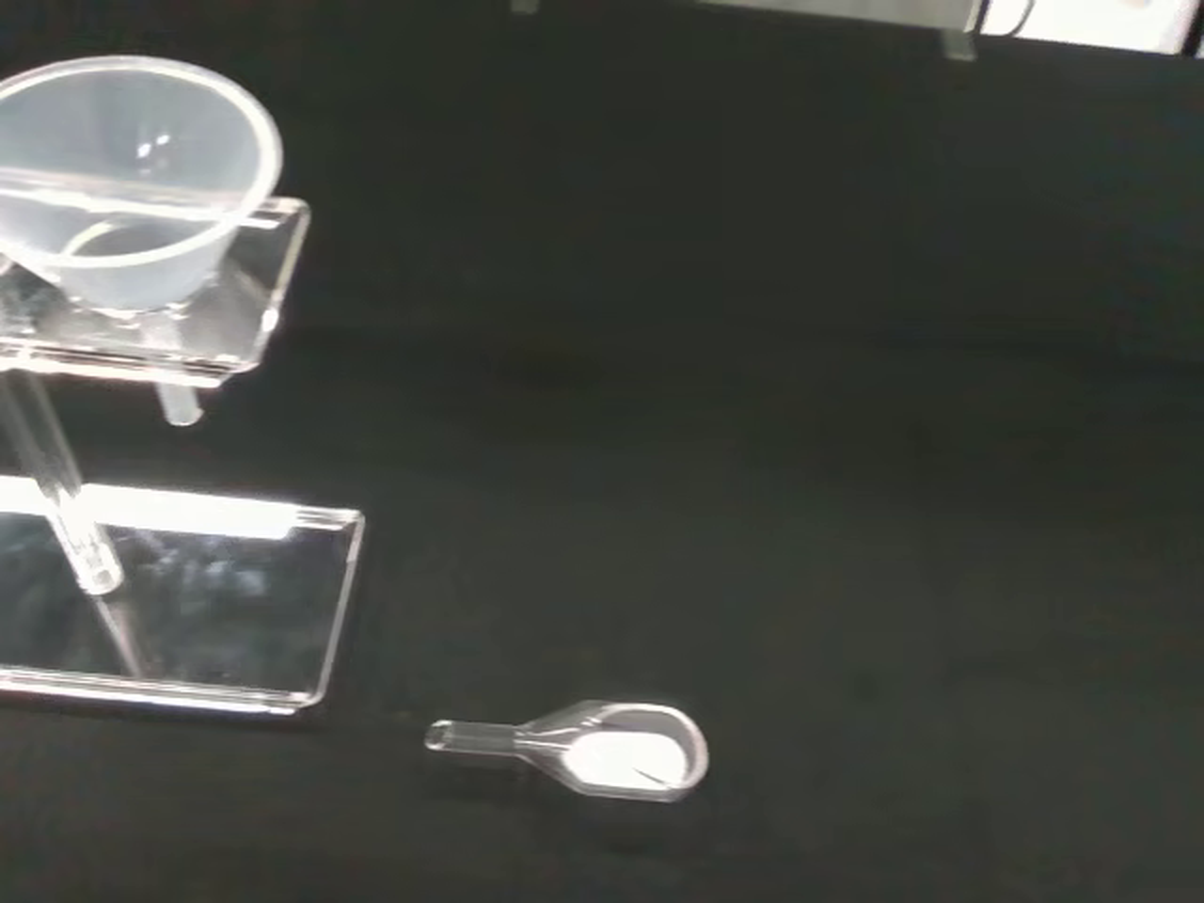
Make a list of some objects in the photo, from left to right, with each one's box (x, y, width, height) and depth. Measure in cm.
- clear plastic funnel: [0, 56, 282, 258], 34.1 cm
- clear acrylic stand: [0, 198, 363, 517], 48.3 cm
- clear plastic scoop: [425, 702, 284, 99], 45.2 cm

